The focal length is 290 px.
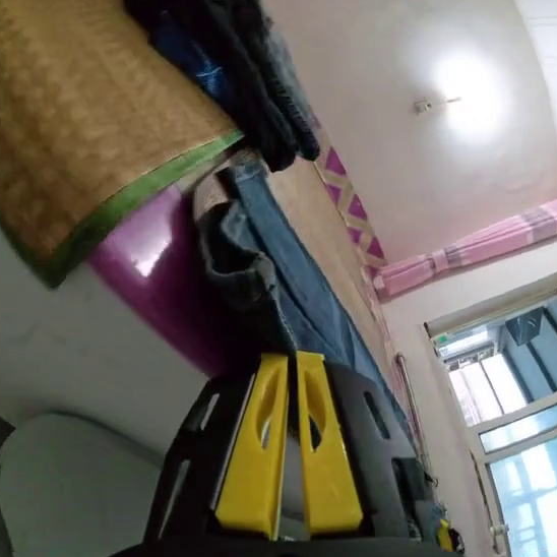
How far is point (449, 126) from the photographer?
220.9cm

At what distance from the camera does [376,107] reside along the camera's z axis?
2206 mm

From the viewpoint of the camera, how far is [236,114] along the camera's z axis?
20.50 inches

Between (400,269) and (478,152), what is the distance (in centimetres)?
144.4

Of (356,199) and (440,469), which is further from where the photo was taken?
(356,199)

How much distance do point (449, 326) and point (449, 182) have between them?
143.1 cm

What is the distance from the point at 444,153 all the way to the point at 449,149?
67 millimetres

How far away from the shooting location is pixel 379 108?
220.8 centimetres

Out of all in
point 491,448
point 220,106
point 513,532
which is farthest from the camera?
point 491,448

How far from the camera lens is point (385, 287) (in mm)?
2782

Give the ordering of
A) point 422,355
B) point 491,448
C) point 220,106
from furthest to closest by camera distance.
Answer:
point 422,355
point 491,448
point 220,106

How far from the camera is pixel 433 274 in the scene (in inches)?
104.09

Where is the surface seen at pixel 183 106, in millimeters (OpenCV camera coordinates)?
(-132, -246, 363)

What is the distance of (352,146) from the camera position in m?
2.440

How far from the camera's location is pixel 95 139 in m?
0.190

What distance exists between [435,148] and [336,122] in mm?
942

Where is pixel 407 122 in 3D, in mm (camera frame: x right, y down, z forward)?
(1079, -1437, 2253)

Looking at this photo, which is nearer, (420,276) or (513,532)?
(513,532)

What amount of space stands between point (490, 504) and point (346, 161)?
288.3cm

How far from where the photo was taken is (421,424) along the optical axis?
5.399 ft

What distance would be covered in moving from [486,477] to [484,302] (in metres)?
1.523

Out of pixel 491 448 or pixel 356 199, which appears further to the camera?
pixel 356 199

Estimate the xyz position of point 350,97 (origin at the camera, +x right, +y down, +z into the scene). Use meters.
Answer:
(0.556, -1.555, 2.176)
